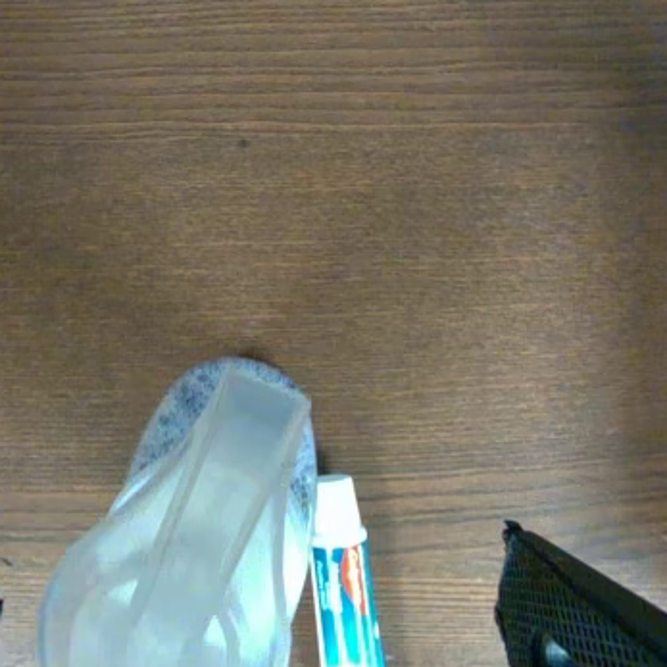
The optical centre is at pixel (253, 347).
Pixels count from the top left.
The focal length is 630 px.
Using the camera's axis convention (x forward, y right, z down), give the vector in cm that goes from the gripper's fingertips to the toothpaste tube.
12.7, 3.3, 4.9
